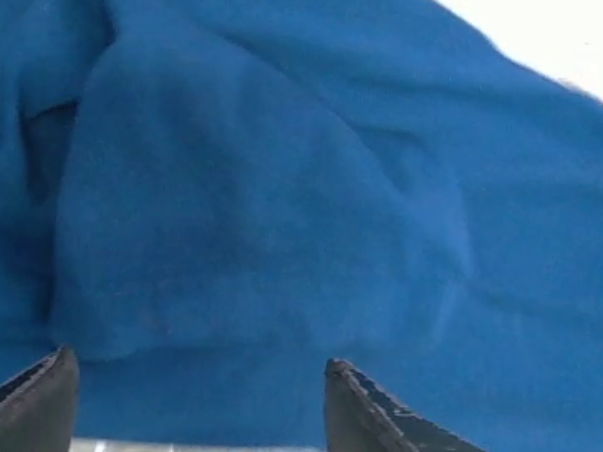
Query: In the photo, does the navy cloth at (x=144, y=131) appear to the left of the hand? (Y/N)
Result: Y
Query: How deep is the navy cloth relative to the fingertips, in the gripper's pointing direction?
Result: Estimated 0.097 meters.
